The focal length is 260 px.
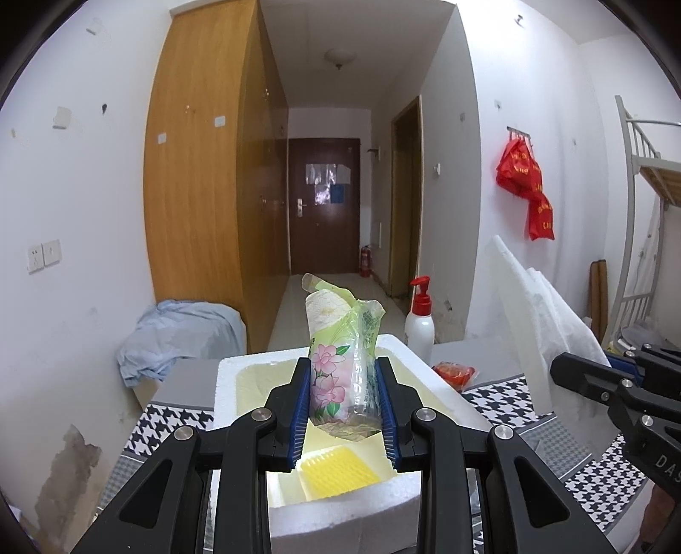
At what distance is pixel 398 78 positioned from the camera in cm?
201.0

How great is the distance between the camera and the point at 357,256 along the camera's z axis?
3926 millimetres

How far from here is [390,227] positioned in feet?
9.252

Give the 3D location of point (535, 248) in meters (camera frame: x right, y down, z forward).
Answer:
(1.222, -0.303, 1.315)

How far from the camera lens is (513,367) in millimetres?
450

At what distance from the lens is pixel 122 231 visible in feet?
3.062

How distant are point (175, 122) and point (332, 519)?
5.345ft

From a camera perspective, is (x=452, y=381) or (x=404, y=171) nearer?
(x=452, y=381)

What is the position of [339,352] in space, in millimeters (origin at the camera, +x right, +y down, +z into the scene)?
(-1, 24, 112)

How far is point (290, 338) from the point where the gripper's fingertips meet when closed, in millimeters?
2046

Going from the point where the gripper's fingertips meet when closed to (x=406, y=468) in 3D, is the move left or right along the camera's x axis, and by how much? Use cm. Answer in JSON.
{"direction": "right", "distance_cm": 2.0}

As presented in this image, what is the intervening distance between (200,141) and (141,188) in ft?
1.418

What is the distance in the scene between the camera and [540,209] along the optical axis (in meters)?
1.142

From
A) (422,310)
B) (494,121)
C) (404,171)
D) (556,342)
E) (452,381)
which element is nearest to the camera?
(556,342)

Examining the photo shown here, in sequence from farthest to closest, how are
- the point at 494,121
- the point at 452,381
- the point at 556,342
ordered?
the point at 494,121 → the point at 452,381 → the point at 556,342

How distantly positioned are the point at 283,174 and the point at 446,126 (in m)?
2.265

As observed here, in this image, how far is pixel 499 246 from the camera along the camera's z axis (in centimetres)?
14.4

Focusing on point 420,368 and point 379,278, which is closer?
point 420,368

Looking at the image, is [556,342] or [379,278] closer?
[556,342]

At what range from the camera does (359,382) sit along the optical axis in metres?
0.100

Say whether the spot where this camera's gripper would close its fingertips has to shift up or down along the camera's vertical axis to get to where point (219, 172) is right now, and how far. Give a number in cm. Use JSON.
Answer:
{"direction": "up", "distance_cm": 66.0}

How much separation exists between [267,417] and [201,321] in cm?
126.7

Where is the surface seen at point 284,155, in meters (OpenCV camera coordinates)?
(-0.766, -1.843, 3.029)

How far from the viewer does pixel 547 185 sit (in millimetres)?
1184

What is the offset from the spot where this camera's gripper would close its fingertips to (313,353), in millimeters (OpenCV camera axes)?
(-13, -9, -12)

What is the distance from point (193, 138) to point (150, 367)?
1.137 meters

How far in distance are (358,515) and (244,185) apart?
59.32 inches
